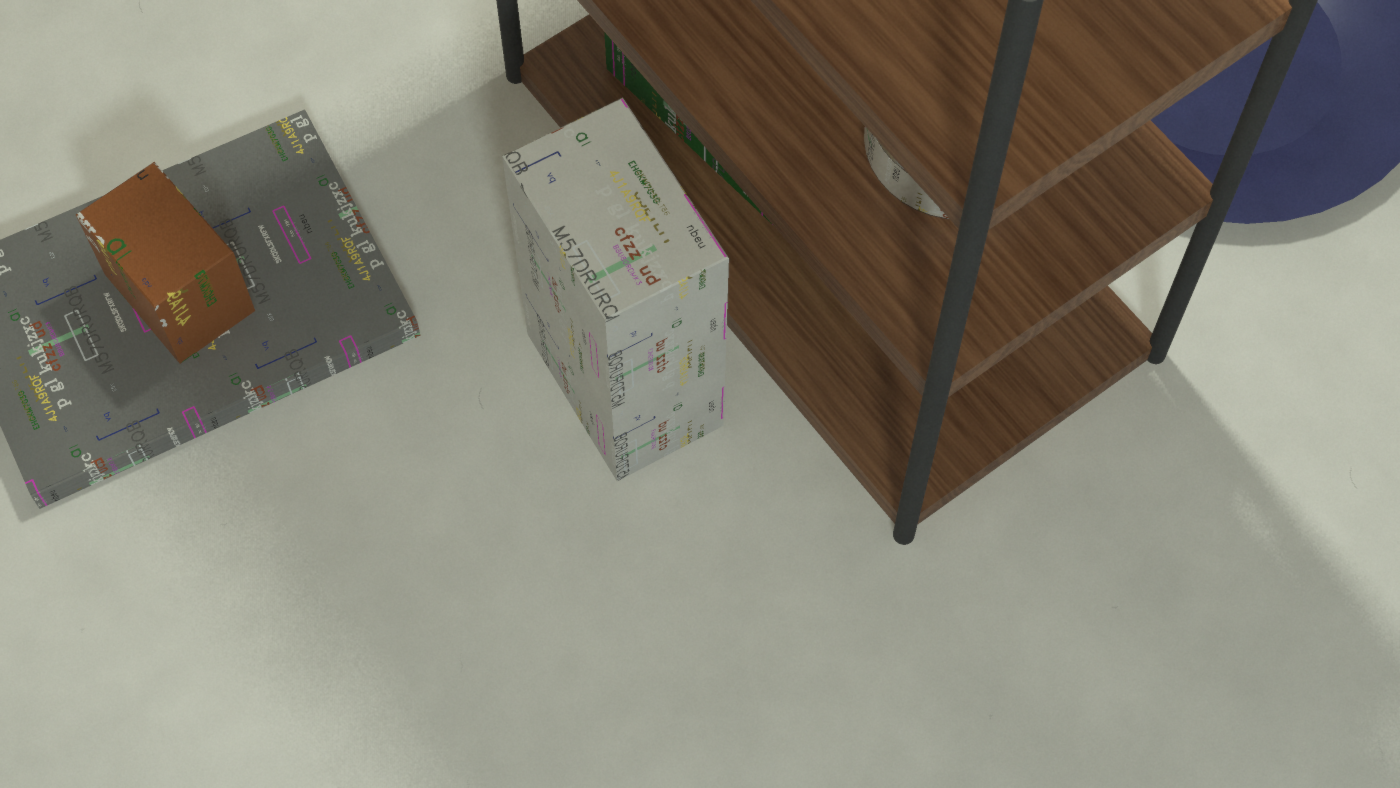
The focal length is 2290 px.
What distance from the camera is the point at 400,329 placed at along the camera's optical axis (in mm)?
1181

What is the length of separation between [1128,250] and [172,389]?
1.590ft

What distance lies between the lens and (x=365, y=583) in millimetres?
1138

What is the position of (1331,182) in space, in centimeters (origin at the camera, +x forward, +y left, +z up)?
(122.3, -33.8, 11.3)

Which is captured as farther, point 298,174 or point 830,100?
point 298,174

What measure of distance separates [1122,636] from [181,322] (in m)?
0.49

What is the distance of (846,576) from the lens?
1141mm

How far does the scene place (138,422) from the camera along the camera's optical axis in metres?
1.16

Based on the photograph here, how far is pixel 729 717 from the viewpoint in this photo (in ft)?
3.64

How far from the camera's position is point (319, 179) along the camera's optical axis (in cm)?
121.7

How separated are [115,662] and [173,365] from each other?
6.11 inches

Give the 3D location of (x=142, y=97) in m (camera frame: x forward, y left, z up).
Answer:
(1.259, 0.307, 0.163)

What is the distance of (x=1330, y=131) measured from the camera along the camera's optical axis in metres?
1.24

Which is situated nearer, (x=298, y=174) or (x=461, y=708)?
(x=461, y=708)

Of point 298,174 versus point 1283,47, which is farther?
point 298,174

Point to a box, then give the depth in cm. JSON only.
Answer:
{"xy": [167, 262], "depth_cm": 112.3}

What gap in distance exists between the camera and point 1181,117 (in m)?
1.25

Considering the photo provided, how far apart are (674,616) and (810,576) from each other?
7.1cm
